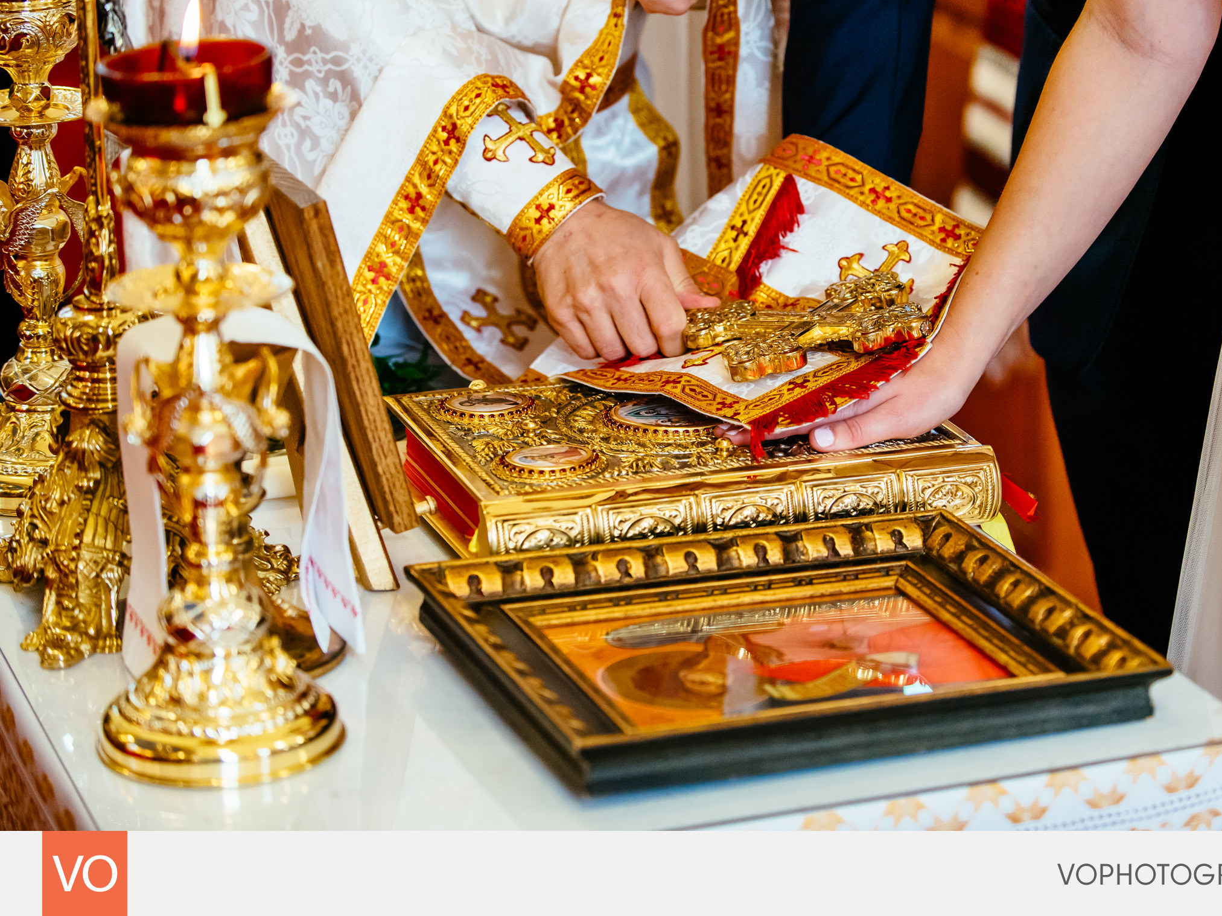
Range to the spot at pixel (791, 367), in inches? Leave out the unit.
51.8
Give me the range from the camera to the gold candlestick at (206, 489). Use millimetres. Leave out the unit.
954
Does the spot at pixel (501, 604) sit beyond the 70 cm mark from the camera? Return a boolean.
True
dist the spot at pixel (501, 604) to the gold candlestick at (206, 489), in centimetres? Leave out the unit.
17.7
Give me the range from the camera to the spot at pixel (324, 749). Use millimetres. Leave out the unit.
988
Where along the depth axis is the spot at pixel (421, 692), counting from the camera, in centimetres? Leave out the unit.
105.1
